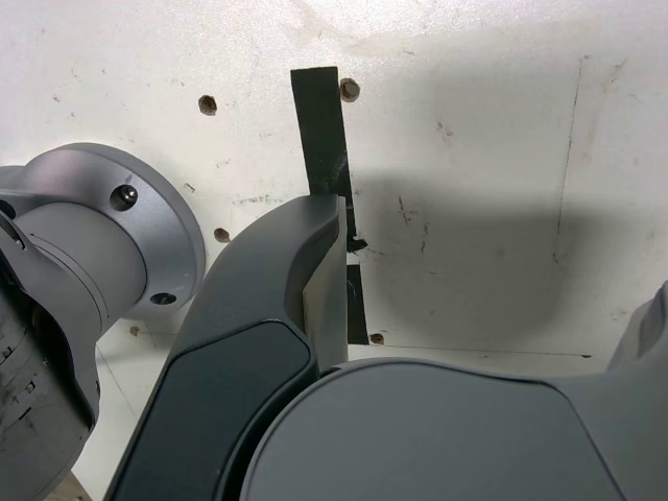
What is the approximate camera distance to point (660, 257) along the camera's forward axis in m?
0.173

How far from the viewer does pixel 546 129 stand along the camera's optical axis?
15.6 centimetres

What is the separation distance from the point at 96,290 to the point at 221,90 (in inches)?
4.02

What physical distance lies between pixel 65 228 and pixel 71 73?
6.9cm

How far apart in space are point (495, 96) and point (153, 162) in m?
0.153

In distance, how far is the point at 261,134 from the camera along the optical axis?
178 mm

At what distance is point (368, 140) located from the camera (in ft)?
0.560

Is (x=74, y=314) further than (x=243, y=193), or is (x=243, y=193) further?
(x=243, y=193)

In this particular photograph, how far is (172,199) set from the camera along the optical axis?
195 millimetres

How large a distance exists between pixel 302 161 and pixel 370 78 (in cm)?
4.5

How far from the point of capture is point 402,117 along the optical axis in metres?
0.163

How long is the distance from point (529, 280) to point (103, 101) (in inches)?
8.40

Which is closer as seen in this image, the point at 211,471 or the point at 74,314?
the point at 211,471

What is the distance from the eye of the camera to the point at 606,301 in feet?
0.618

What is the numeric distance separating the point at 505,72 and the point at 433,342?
0.136 metres

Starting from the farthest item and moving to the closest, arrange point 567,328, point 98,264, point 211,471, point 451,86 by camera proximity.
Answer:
point 567,328
point 98,264
point 451,86
point 211,471

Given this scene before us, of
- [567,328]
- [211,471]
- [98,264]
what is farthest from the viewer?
[567,328]

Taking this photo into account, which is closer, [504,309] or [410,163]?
[410,163]

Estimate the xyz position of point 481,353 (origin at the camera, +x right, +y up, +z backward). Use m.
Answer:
(0.081, -0.055, -0.218)

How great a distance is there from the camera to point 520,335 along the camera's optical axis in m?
0.207

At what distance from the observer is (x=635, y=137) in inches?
5.96

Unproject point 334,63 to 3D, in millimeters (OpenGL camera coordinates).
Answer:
(1, 73, -157)

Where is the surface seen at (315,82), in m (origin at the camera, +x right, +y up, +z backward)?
(-0.006, 0.067, -0.163)
